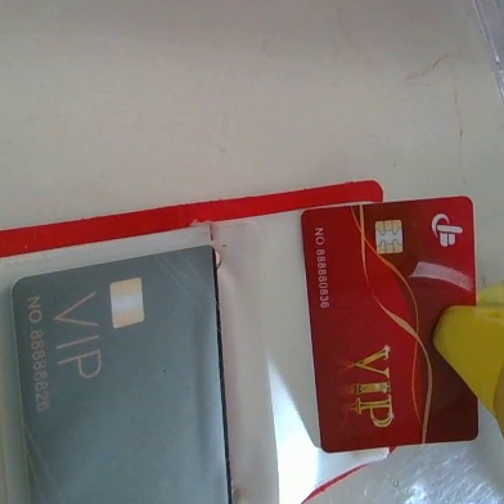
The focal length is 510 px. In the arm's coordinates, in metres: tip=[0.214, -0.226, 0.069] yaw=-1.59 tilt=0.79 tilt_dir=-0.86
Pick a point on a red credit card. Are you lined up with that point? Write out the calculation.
Red credit card: pixel (387, 324)
Going straight down, the gripper lands at: (146, 343)
Error right in the image ≈ 0.082 m
Error up in the image ≈ -0.005 m, ignoring height (the point only appears above the landing spot because of the viewpoint)
Image right, in the arm's axes = (cos(yaw), sin(yaw)) = (cos(-1.59), sin(-1.59)) = (-0.019, -1.000)
Image up, in the arm's axes = (-sin(yaw), cos(yaw)) = (1.000, -0.019)
Move = error right × image right + error up × image up = 0.082 × (-0.019, -1.000) + (-0.005) × (1.000, -0.019) = (-0.007, -0.082) m
Target = tip + move = (0.214, -0.226) + (-0.007, -0.082) = (0.207, -0.308) m
Distance to move = √((-0.007)² + (-0.082)²) = 0.082 m
Lined up (within 0.02 m)? 0.082 ≥ 0.02, so no
